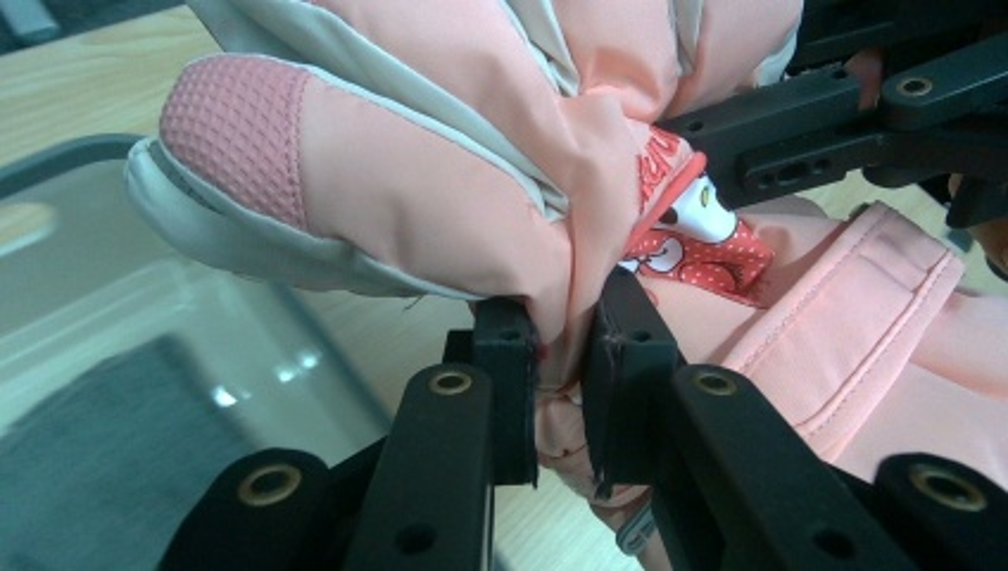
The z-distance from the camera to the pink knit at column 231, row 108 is 0.067 metres.
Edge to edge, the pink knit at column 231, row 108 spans 0.018 metres.
